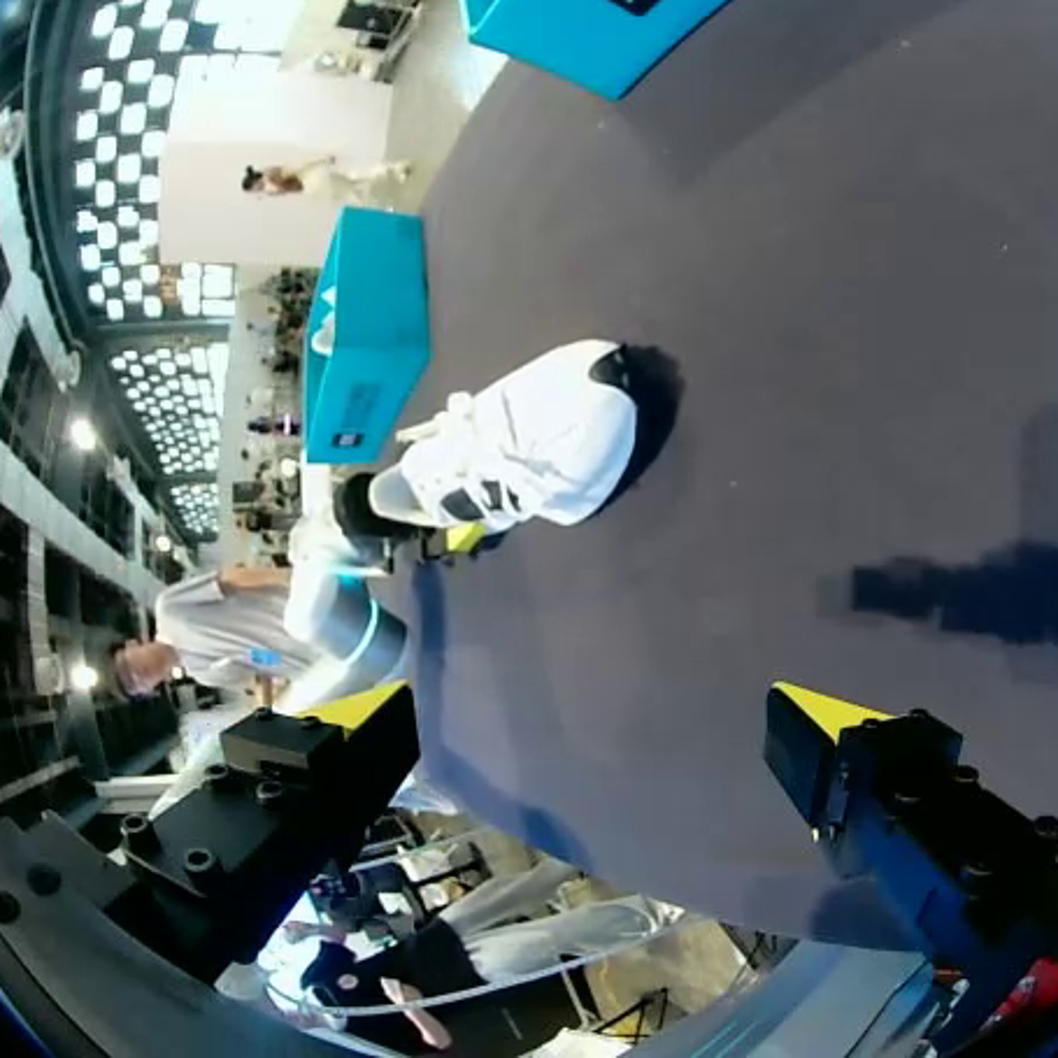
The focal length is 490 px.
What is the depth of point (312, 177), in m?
3.80
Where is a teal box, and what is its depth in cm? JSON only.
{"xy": [356, 389], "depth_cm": 63.0}
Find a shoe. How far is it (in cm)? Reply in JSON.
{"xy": [517, 452], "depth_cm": 31.2}
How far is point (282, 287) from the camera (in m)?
5.41
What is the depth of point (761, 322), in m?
0.24
